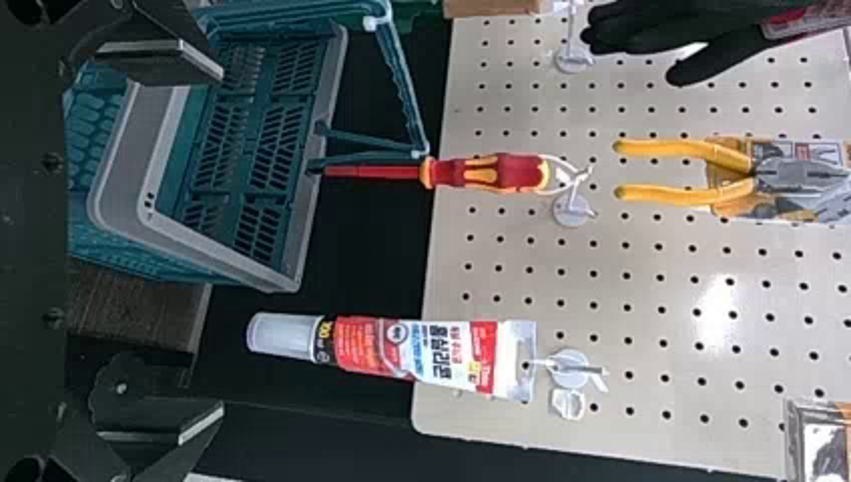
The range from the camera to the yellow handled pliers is 31.7 cm.
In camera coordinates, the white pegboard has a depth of 37.5 cm.
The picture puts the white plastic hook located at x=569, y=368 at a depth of 37.2 cm.
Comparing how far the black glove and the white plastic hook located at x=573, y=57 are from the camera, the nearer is the black glove.
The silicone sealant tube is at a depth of 29.8 cm.
